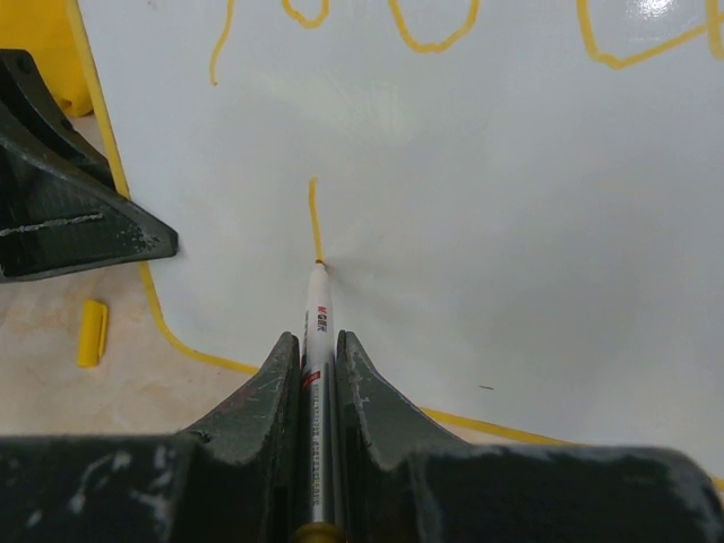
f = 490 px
Q: Estimate the camera's range to the spot at column 446, row 260. Use a full sentence.
A: From the viewpoint of this photo, the spot at column 446, row 260 is 190mm away.
Q: Find how much deeper the spot at column 658, row 308 is than the spot at column 291, row 365 in this image. Use a full sentence.
A: The difference in camera distance, the spot at column 658, row 308 minus the spot at column 291, row 365, is 61mm.
Q: Is the spot at column 670, row 118 or the spot at column 304, row 121 the nearer one? Use a full sentence.
A: Of the spot at column 670, row 118 and the spot at column 304, row 121, the one in front from the camera's view is the spot at column 670, row 118.
Q: Which is closer: the spot at column 640, row 207, the spot at column 117, row 164? Use a full sentence.
A: From the camera's viewpoint, the closer of the spot at column 640, row 207 and the spot at column 117, row 164 is the spot at column 640, row 207.
